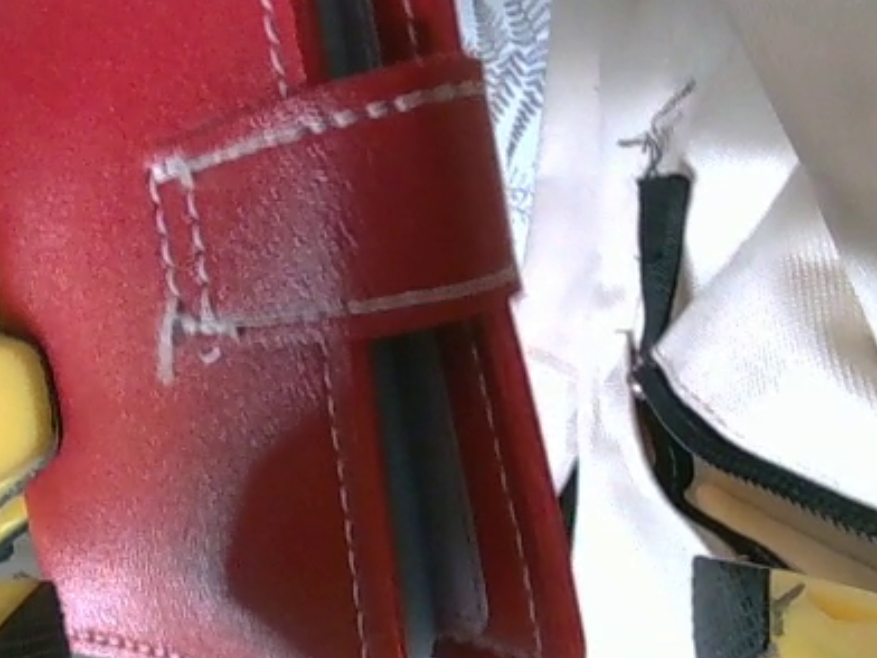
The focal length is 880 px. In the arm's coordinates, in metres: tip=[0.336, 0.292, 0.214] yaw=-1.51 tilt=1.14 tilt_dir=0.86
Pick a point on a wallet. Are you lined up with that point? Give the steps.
Wallet: pixel (238, 236)
Spot straight below the gripper: (386, 614)
Offset right in the image ≈ 0.003 m
Offset up in the image ≈ 0.039 m
Image right, in the arm's axes = (cos(yaw), sin(yaw)) = (cos(-1.51), sin(-1.51)) = (0.061, -0.998)
Image up, in the arm's axes = (-sin(yaw), cos(yaw)) = (0.998, 0.061)
Move = offset right × image right + offset up × image up = 0.003 × (0.061, -0.998) + 0.039 × (0.998, 0.061) = (0.039, -0.001) m
New position = tip + move = (0.336, 0.292) + (0.039, -0.001) = (0.375, 0.291) m
Length of the move = √(0.039² + (-0.001)²) = 0.039 m
Lined up (within 0.02 m)? 0.039 ≥ 0.02, so no
